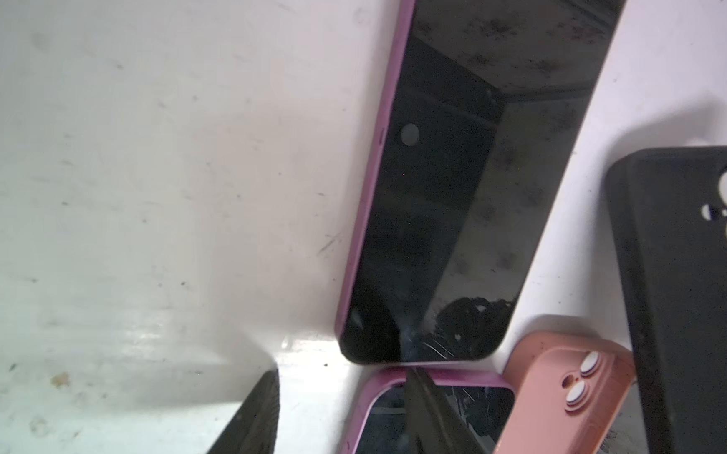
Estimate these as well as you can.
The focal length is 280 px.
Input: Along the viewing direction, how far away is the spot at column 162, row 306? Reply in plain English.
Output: Looks like 7.6cm.
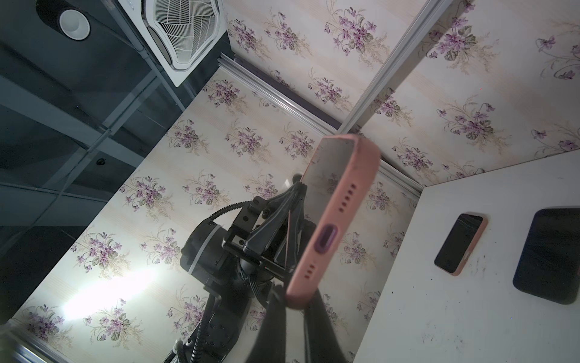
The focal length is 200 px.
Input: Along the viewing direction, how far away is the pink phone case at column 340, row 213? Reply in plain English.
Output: Looks like 7.7cm.
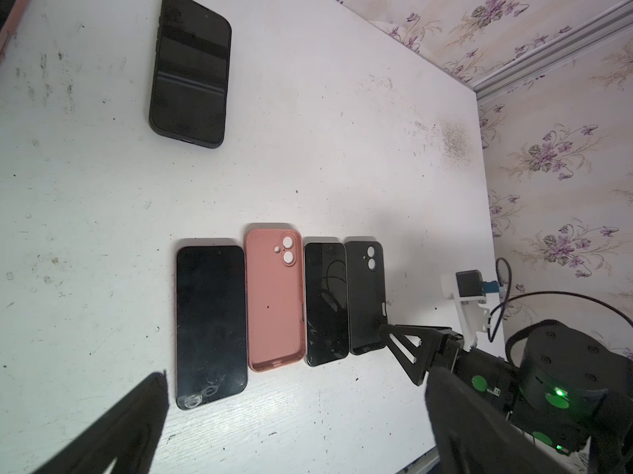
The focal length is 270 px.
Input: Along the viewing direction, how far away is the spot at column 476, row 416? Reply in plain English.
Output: Looks like 7.5cm.
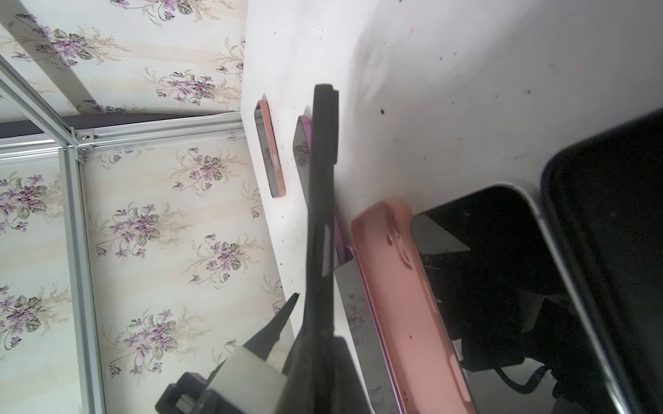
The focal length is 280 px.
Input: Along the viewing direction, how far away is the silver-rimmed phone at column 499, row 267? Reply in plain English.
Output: Looks like 11.7cm.
